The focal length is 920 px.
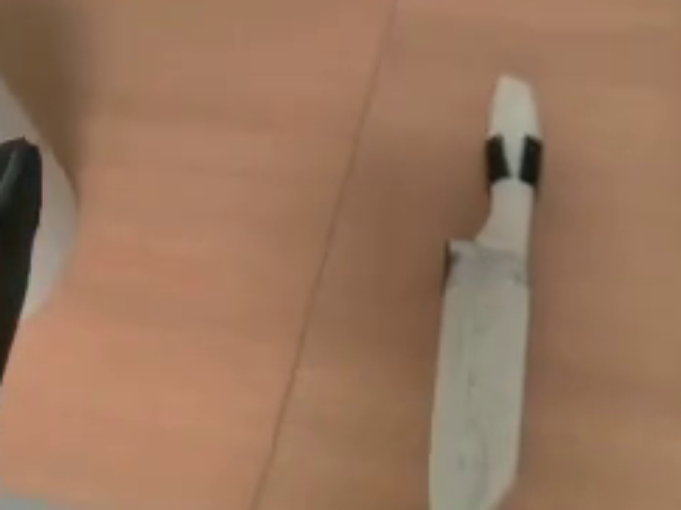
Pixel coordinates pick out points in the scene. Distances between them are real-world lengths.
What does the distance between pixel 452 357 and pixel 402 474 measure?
6.1 centimetres

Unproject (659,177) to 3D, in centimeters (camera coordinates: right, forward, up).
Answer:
(17.1, 49.4, 4.2)

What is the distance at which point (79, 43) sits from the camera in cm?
60.2

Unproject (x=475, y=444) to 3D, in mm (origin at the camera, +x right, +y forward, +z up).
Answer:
(61, 428, -86)

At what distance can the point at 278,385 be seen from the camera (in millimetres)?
465

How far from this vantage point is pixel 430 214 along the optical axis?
0.50 meters

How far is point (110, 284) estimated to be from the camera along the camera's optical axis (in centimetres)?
50.6

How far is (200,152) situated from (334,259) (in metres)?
0.11

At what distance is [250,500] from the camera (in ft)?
1.44

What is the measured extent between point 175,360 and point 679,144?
0.977 feet

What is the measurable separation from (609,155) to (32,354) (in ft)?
1.09

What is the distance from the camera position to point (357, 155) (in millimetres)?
527

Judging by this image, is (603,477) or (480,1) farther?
(480,1)

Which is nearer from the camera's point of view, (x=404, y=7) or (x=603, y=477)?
(x=603, y=477)

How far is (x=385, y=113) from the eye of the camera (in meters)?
0.54

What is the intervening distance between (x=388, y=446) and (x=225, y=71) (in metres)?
0.26

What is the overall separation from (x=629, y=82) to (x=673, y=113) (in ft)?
0.10

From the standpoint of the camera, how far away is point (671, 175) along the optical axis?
1.623 ft

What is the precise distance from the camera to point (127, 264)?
51.1cm

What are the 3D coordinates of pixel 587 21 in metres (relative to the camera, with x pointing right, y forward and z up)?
(0.150, 0.554, 0.144)
